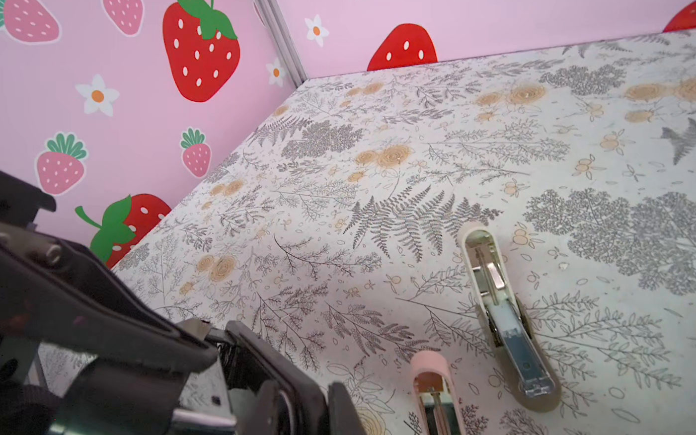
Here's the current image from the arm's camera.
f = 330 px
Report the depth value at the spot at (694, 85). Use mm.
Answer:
Roughly 362 mm.
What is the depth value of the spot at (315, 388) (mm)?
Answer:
Roughly 99 mm.
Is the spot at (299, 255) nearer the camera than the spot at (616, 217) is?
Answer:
No.
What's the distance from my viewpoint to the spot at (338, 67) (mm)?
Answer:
Roughly 765 mm.
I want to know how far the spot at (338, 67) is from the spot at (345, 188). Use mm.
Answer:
Roughly 431 mm.
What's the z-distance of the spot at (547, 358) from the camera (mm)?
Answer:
Roughly 241 mm.
